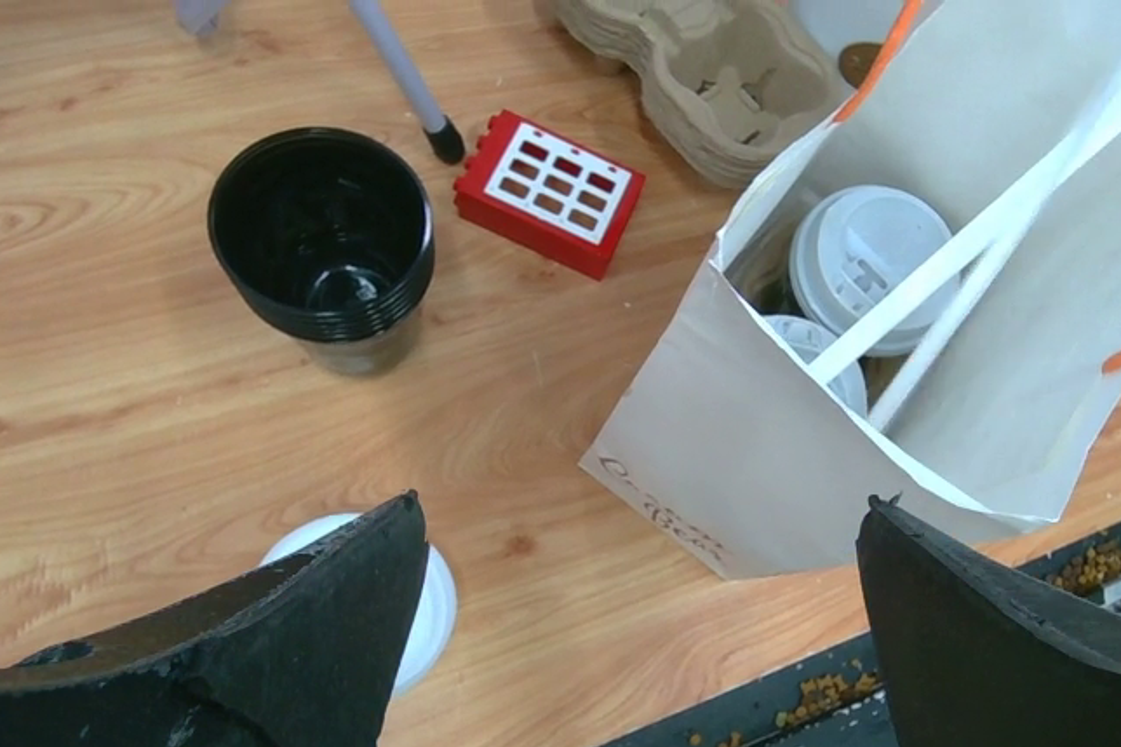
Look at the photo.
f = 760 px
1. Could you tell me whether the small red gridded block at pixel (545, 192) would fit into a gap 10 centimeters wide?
Yes.
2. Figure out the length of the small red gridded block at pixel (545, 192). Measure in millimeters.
~98 millimeters.
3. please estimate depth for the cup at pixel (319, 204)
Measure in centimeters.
~35.9 centimeters.
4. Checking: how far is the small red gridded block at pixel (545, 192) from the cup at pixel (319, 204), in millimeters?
~132 millimeters.
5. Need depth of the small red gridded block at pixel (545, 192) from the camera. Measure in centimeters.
~44.2 centimeters.
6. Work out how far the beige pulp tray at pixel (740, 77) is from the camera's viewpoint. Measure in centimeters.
~49.1 centimeters.
